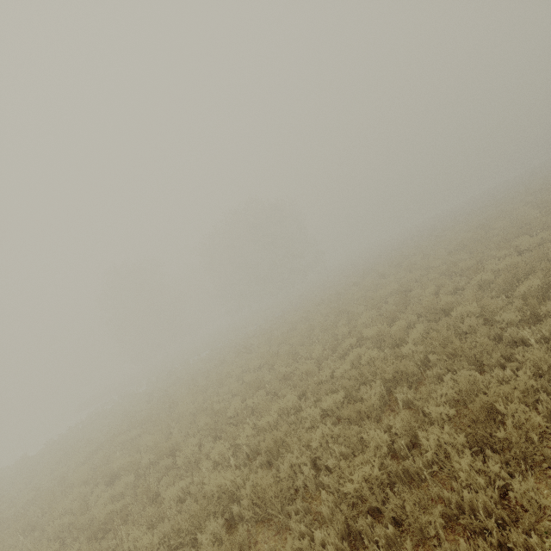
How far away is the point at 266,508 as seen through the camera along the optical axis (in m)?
4.61

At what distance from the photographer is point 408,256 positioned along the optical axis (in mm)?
21516

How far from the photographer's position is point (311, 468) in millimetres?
5289

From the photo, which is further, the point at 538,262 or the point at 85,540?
the point at 538,262

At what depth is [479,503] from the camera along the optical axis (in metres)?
3.06

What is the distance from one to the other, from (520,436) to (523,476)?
0.45 metres

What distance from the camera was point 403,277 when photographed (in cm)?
1562

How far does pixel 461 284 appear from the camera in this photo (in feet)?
33.6

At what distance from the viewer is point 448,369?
5.90 metres

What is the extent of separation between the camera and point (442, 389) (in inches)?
197

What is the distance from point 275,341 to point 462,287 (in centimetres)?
922

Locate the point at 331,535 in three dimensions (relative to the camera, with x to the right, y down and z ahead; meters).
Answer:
(0.71, 3.33, 3.53)

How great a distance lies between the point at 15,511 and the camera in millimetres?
10602

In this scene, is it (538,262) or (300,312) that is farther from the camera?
(300,312)

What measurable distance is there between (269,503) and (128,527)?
150 inches

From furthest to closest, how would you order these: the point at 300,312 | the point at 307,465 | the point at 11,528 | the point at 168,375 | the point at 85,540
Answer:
1. the point at 168,375
2. the point at 300,312
3. the point at 11,528
4. the point at 85,540
5. the point at 307,465

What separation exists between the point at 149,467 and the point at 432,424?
835 centimetres

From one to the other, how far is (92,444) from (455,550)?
16.8 metres

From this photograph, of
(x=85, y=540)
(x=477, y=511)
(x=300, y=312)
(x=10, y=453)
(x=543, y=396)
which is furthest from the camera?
(x=10, y=453)

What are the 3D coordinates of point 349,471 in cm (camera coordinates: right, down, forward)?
(108, 287, 404)

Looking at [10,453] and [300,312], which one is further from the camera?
[10,453]

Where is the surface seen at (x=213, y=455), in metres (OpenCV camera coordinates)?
(-1.51, 4.33, 6.65)
